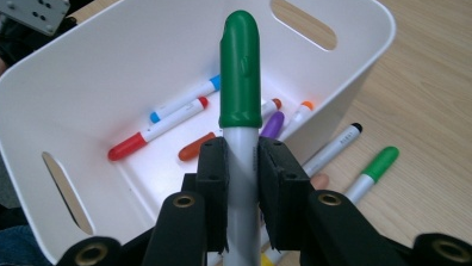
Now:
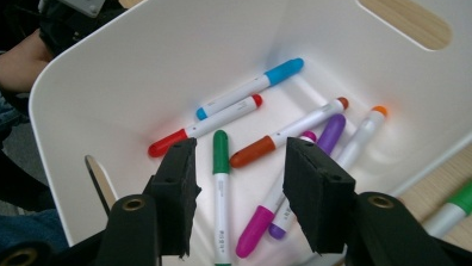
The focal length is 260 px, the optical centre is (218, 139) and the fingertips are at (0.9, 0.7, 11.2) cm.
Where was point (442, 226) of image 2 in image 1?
[358, 194]
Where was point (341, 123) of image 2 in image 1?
[280, 119]
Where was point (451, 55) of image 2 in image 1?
[341, 53]
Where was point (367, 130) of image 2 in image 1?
[297, 121]
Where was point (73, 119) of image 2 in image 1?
[32, 123]
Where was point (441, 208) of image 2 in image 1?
[357, 179]
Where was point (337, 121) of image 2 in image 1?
[276, 118]
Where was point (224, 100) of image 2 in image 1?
[174, 104]
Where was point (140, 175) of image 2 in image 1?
[101, 179]
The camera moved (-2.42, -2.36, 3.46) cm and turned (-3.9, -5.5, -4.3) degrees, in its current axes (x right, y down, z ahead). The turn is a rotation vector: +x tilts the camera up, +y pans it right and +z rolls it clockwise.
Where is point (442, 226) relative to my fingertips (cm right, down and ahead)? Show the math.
In image 1: (358, 194)
Lens distortion: small
With the camera's turn undone = (358, 194) rotated by (3.9, 5.5, 4.3) degrees = (386, 190)
Shift in x = 386 - 442 = -56 px
Pixels from centre = 386 - 218 = 168 px
Depth = (focal length * move right - pixels from centre * move ahead) / shift = (260 * (-2.42) - 168 * 3.46) / (-56) = (-629.2 - 581.28) / (-56) = -1210.48 / (-56) = 21.6 cm
Right of the camera ≈ 18.8 cm
Down from the camera ≈ 7.3 cm
Offset = (right, down, depth) - fingertips = (18.8, 7.3, 21.6) - (0.9, 0.7, 11.2) = (17.9, 6.6, 10.4) cm
Between the fingers? no
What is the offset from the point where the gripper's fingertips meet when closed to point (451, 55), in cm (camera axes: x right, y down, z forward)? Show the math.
In image 1: (341, 53)
Lens distortion: small
With the camera's turn undone = (341, 53) rotated by (3.9, 5.5, 4.3) degrees = (384, 39)
Shift in x = 384 - 451 = -67 px
Pixels from centre = 384 - 218 = 166 px
Depth = (focal length * move right - pixels from centre * move ahead) / shift = (260 * (-2.42) - 166 * 3.46) / (-67) = (-629.2 - 574.36) / (-67) = -1203.56 / (-67) = 18.0 cm
Right of the camera = (x - centre x) * depth / focal length = (451 - 218) * 18.0 / 260 = 16.1 cm
Down from the camera = (y - centre y) * depth / focal length = (55 - 139) * 18.0 / 260 = -5.8 cm
Offset = (right, down, depth) - fingertips = (16.1, -5.8, 18.0) - (0.9, 0.7, 11.2) = (15.2, -6.5, 6.8) cm
Between the fingers? no
